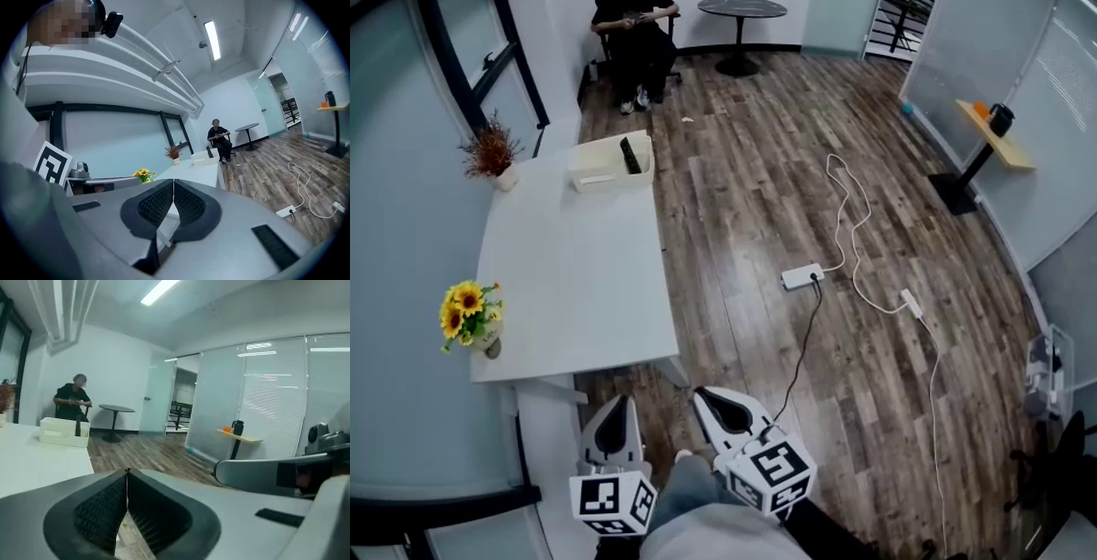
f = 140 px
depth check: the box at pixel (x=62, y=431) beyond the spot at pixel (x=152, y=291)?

No

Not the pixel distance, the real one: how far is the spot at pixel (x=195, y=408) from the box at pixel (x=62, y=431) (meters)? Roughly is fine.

3.3 metres

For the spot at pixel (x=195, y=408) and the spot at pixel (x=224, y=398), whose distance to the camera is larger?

The spot at pixel (x=195, y=408)

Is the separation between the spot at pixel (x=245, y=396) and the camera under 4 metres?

Yes

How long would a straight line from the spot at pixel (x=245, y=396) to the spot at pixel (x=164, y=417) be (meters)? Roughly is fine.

2.3 metres

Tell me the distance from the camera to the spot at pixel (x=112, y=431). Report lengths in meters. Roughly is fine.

3.0 metres

